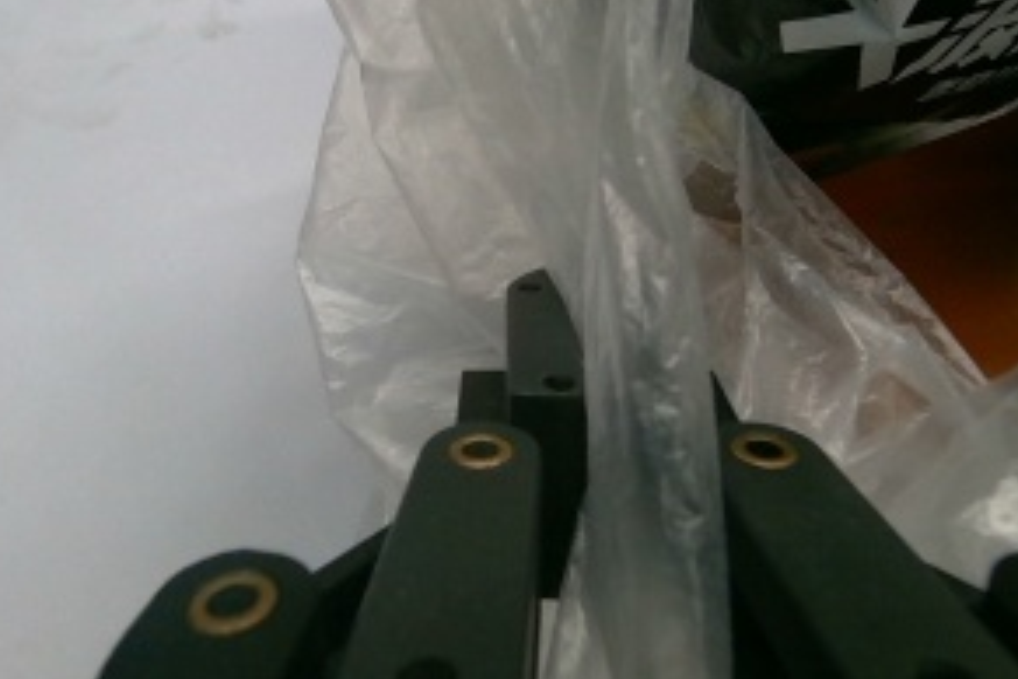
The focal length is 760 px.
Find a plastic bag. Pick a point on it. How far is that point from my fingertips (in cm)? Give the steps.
Where the fingertips would meet: at (566, 338), depth ~ 11.4 cm
Plastic bag: at (529, 120), depth ~ 12.3 cm
Ahead = object depth - fingertip depth = 12.3 - 11.4 = 0.9 cm
Right of the fingertips ~ -0.5 cm
Down from the fingertips ~ -3.5 cm
Distance = sqrt(ahead**2 + right**2 + down**2) = sqrt(0.9**2 + (-0.5)**2 + (-3.5)**2) = 3.6 cm
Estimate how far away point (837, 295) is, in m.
0.158
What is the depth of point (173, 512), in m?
0.149
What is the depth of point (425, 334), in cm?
17.0
